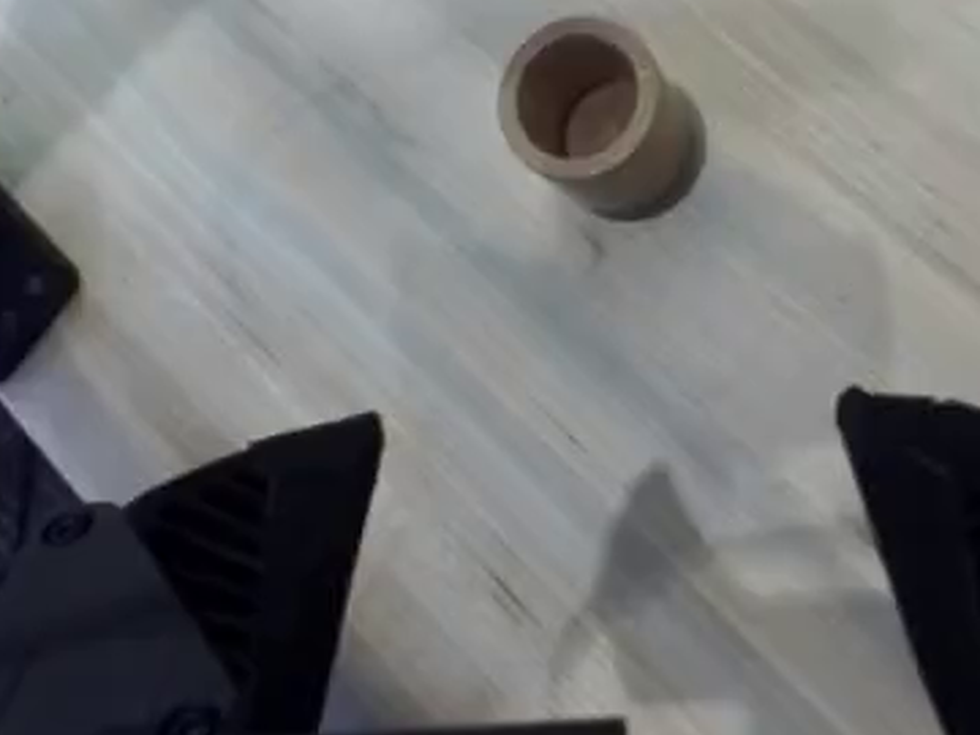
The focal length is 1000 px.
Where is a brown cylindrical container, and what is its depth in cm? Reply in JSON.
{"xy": [624, 137], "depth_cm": 33.6}
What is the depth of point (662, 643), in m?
0.370
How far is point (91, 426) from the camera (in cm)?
44.8
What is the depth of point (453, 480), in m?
0.399
